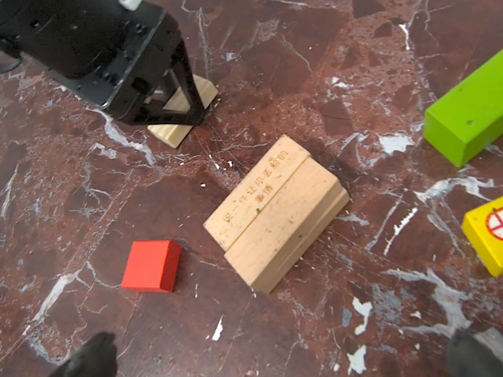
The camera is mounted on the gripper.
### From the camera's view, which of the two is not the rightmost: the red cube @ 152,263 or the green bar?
The red cube.

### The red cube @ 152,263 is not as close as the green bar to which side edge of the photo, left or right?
Right.

